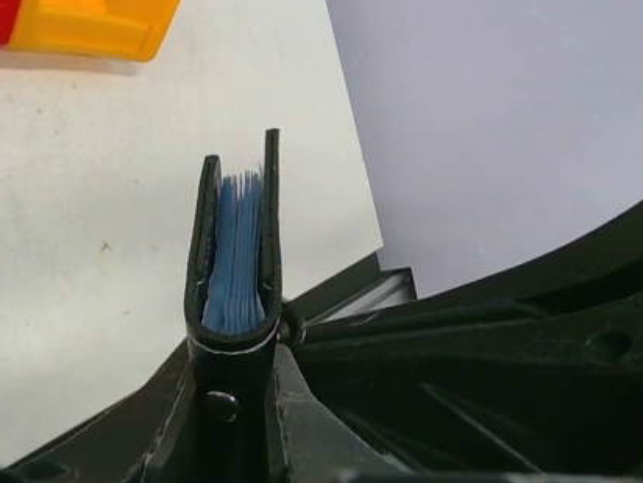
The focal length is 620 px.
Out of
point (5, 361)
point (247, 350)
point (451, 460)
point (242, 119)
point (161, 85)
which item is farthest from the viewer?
point (242, 119)

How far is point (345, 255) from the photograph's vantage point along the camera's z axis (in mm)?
711

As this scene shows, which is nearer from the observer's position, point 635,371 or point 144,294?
point 635,371

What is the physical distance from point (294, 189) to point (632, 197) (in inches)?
13.92

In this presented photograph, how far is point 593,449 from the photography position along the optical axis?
0.497ft

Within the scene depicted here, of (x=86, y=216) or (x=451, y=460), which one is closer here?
(x=451, y=460)

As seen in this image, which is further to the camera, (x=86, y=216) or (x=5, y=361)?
(x=86, y=216)

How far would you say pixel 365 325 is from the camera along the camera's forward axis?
16.7 centimetres

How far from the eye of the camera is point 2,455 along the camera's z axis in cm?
34.1

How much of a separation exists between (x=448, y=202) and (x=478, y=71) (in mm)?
153

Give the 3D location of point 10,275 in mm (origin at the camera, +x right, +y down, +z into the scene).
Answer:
(-194, 21, 364)

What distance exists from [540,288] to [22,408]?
0.325 m

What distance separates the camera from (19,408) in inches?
14.00

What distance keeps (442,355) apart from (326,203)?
54.8cm

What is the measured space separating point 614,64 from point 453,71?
164 mm

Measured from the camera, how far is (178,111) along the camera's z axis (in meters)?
0.513

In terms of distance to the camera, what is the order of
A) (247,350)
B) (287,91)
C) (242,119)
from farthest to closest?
1. (287,91)
2. (242,119)
3. (247,350)

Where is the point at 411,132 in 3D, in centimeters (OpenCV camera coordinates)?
(10.8, -13.2, 77.8)

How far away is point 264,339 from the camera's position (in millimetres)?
99

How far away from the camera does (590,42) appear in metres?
0.667

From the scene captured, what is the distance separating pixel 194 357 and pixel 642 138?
2.194 ft

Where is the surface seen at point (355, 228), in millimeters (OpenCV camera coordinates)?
(38, -14, 736)

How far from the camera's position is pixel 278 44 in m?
0.653
